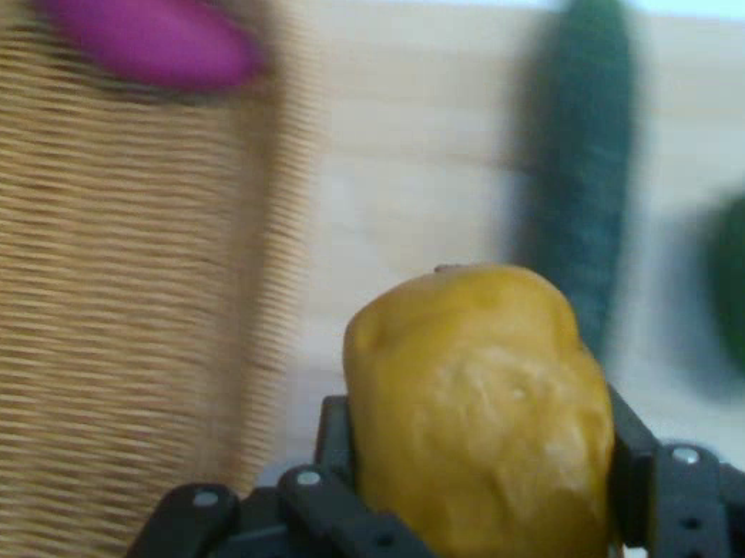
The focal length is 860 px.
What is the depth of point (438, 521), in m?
0.144
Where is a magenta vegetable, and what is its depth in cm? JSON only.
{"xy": [138, 20], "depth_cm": 33.7}
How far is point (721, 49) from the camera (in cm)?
34.1
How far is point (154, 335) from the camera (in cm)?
35.0
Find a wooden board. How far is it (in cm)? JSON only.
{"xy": [409, 164], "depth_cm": 35.1}
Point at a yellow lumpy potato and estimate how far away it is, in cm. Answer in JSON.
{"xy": [479, 410], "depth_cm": 14.7}
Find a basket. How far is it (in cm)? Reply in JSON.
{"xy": [37, 346], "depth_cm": 35.6}
